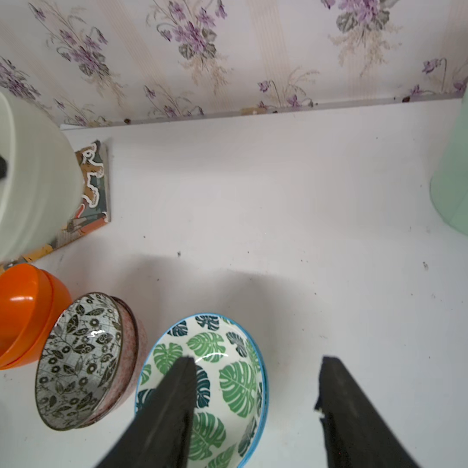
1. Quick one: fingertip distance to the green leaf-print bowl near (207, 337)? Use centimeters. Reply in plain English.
The Euclidean distance from the gripper fingertips to the green leaf-print bowl near (207, 337) is 21.7 centimetres.
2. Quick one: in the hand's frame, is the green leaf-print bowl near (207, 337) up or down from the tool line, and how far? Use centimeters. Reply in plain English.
The TCP, moving up or down in the end effector's frame to center on the green leaf-print bowl near (207, 337), needs to go 15.4 centimetres down.
